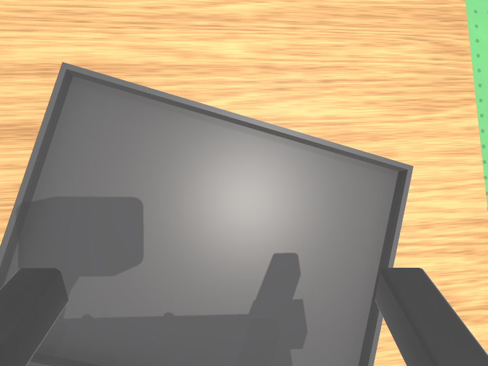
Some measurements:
- Which is closer to your fingertips, the tray seen at <200, 233> or the spot at <356, 230>?
- the tray seen at <200, 233>
- Is the spot at <67, 252> right of the gripper or left of it?
- left
- Where does the spot at <394, 203> sit laterally compared with the fingertips (mm)?
- 97 millimetres right
- Camera-to-spot at <67, 252> range (mm)?
- 177 millimetres
- At what distance from the camera does the spot at <394, 203> appear (mm)?
- 201 millimetres
